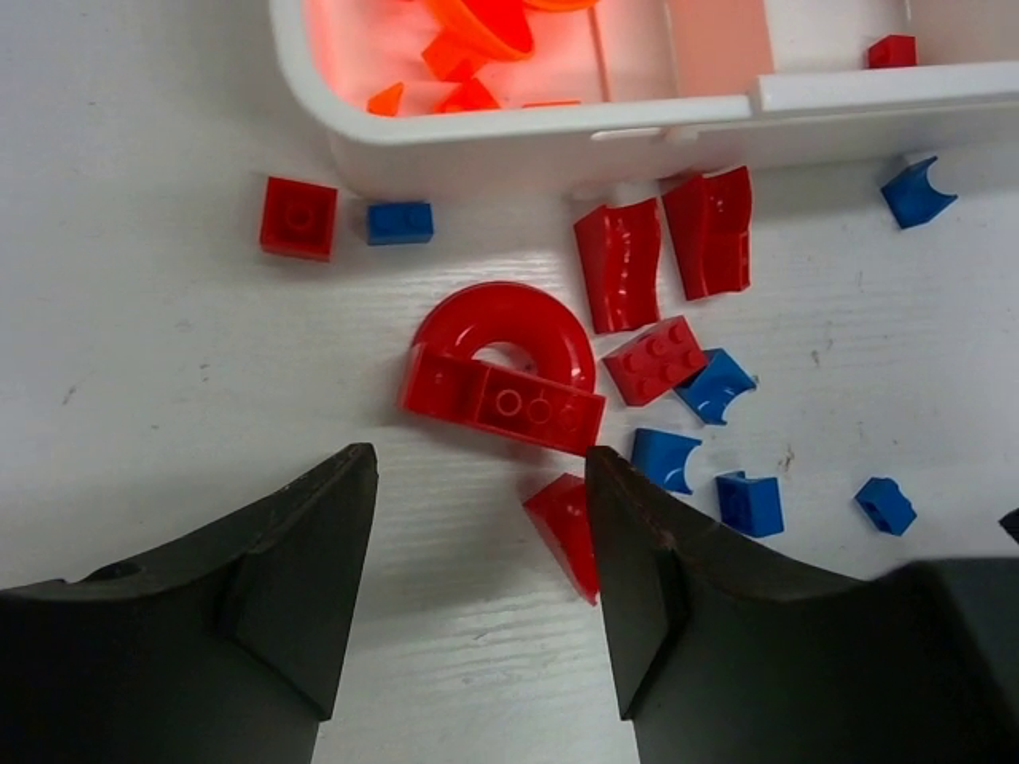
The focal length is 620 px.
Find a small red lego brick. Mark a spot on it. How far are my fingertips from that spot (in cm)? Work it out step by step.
Where the fingertips would meet: at (488, 458), depth ≈ 14.9 cm
Small red lego brick: at (298, 215), depth ≈ 14.6 cm
Forward = object depth - fingertip depth = 14.6 - 14.9 = -0.3 cm
Right of the fingertips ≈ -4.5 cm
Down from the fingertips ≈ -5.8 cm
Straight-line distance = sqrt(forward^2 + right^2 + down^2) = sqrt((-0.3)^2 + (-4.5)^2 + (-5.8)^2) = 7.3 cm
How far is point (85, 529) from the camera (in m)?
0.141
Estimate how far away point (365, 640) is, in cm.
15.8
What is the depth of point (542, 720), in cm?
17.0
